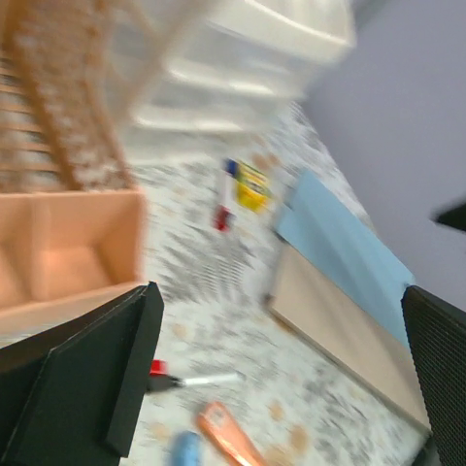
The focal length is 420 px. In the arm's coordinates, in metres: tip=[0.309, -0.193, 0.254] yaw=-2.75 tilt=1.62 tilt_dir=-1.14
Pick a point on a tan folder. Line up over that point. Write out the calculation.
Tan folder: pixel (310, 303)
Where the gripper would land: (52, 451)
Offset right in the image: about 0.242 m
Offset up in the image: about 0.225 m
Image right, in the arm's axes = (cos(yaw), sin(yaw)) = (cos(-2.75), sin(-2.75)) = (-0.924, -0.382)
Image up, in the arm's axes = (-sin(yaw), cos(yaw)) = (0.382, -0.924)
Move = offset right * image right + offset up * image up = 0.242 * (-0.924, -0.382) + 0.225 * (0.382, -0.924) = (-0.138, -0.300) m
Target = tip + move = (0.309, -0.193) + (-0.138, -0.300) = (0.171, -0.493) m
Distance to move = sqrt((-0.138)^2 + (-0.300)^2) = 0.330 m
Lined up to begin with (within 0.02 m)? 0.330 >= 0.02, so no
